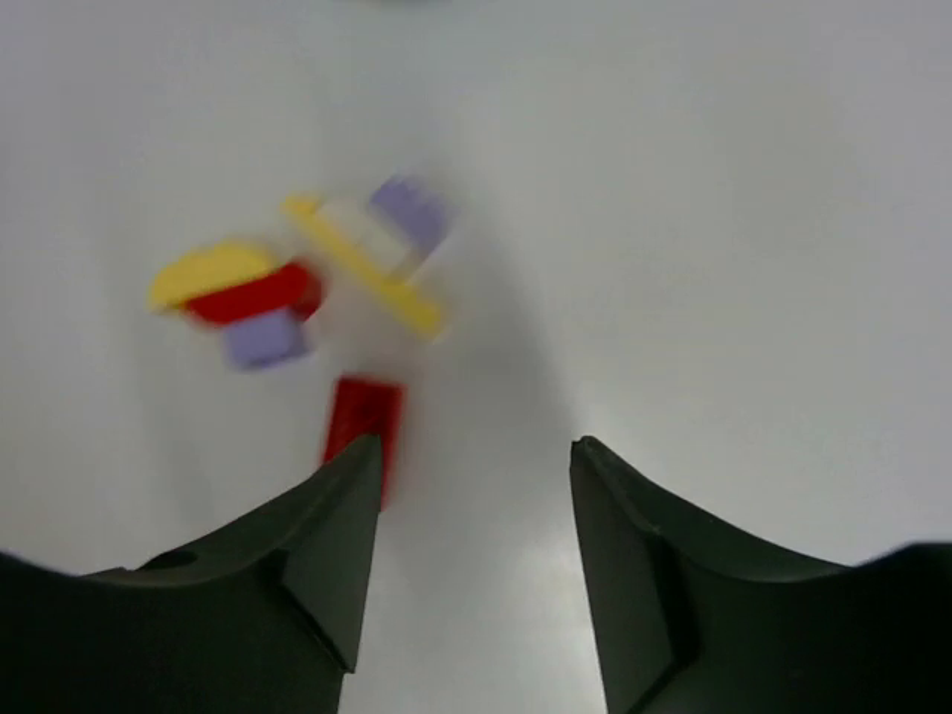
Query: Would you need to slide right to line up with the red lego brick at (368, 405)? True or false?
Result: False.
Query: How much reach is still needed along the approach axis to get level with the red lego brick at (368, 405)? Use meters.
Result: 0.085m.
